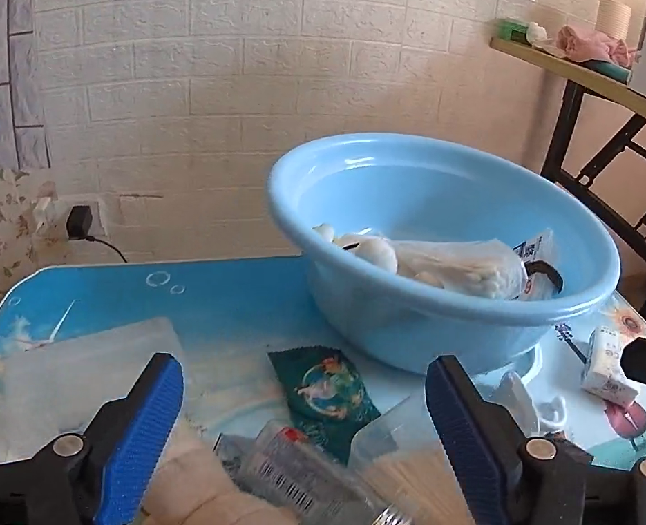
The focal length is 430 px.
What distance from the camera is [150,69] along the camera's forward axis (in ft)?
2.143

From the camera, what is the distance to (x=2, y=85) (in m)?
0.587

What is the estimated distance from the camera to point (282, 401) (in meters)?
0.242

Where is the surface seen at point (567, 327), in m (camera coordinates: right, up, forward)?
(0.213, -0.058, 0.323)

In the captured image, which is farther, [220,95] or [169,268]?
[220,95]

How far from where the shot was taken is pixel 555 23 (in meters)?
0.716

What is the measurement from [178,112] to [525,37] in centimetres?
68.1

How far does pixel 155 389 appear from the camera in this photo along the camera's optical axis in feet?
0.299

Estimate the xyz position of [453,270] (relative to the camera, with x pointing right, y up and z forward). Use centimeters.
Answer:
(6.6, -0.4, 20.7)

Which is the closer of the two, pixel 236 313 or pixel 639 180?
pixel 236 313

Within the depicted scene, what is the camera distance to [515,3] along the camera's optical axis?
0.682 meters

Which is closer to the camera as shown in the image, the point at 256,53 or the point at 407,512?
the point at 407,512

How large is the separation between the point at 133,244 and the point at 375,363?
740 mm

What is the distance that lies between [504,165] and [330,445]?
289 millimetres

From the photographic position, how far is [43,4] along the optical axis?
1.724 ft

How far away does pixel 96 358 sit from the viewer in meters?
0.211

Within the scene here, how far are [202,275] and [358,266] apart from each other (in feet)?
0.589
